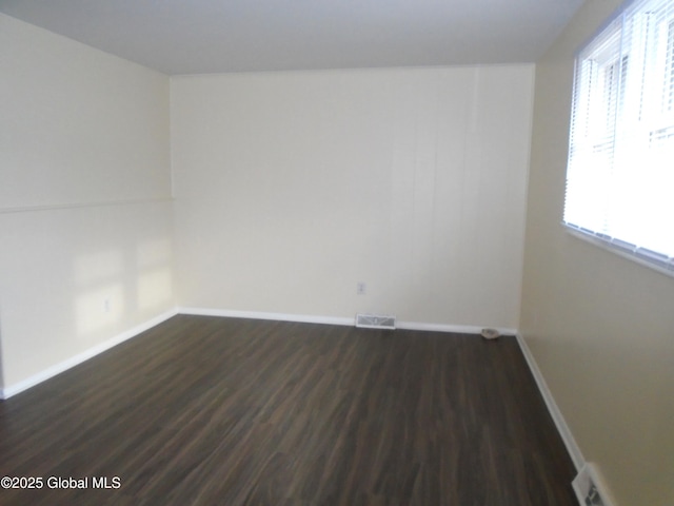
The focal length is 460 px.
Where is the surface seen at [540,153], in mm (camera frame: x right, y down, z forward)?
(1591, -777, 3629)

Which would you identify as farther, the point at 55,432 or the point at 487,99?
the point at 487,99

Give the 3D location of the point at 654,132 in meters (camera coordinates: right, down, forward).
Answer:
(1.11, -0.42, 1.62)

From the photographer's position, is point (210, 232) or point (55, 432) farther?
point (210, 232)

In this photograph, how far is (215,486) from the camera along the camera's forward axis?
7.04 feet

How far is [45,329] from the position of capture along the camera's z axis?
3256mm

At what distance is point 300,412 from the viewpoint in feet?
9.34

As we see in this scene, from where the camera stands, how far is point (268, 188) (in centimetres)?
459

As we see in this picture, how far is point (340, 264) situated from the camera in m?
4.54

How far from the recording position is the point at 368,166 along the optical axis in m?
4.37

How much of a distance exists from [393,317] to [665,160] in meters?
3.12

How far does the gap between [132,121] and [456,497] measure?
150 inches

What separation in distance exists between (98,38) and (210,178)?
161 centimetres

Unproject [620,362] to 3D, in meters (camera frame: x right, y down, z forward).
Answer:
(1.10, 0.42, 1.79)

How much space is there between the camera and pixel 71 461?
2.33 meters

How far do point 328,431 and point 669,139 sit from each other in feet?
6.91

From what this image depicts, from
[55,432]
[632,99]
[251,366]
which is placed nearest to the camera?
[632,99]

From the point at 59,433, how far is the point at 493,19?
3.56 metres

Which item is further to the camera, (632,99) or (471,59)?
(471,59)

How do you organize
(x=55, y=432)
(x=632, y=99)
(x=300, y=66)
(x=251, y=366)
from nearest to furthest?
(x=632, y=99) → (x=55, y=432) → (x=251, y=366) → (x=300, y=66)

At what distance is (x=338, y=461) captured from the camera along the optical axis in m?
2.35

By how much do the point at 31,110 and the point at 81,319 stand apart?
5.07ft

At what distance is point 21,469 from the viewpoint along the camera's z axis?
2.25 meters
